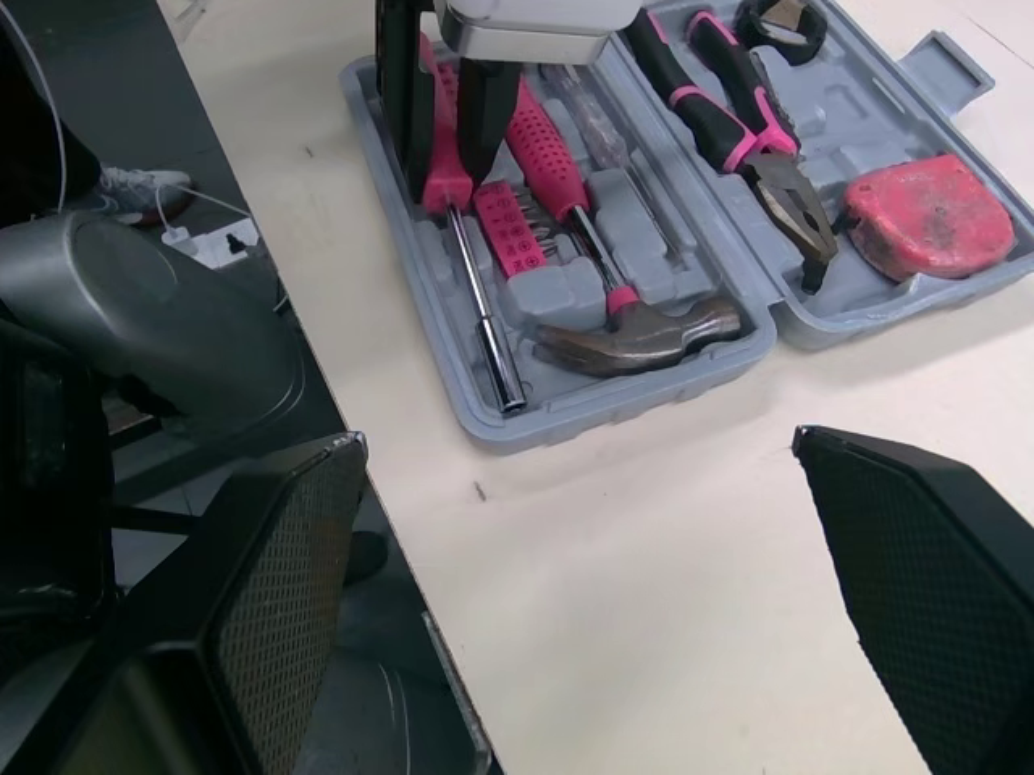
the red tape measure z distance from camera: 24.9 cm
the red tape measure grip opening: 6.2 cm
